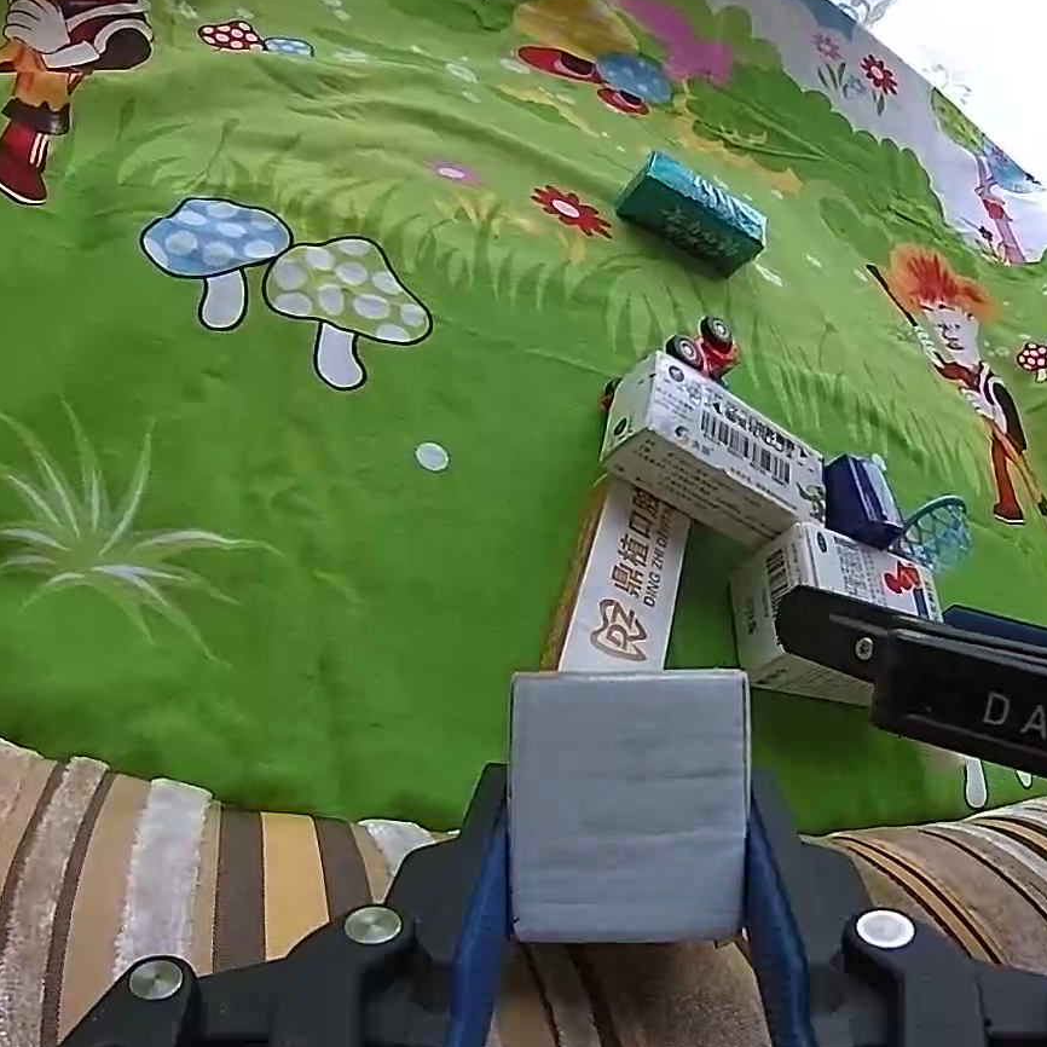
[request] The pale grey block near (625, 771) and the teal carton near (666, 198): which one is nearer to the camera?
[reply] The pale grey block.
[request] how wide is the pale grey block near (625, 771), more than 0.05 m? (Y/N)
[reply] N.
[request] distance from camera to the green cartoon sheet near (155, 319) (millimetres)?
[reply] Around 170 mm.
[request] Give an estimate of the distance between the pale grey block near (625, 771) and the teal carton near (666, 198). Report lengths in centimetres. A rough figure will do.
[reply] Around 30 cm.
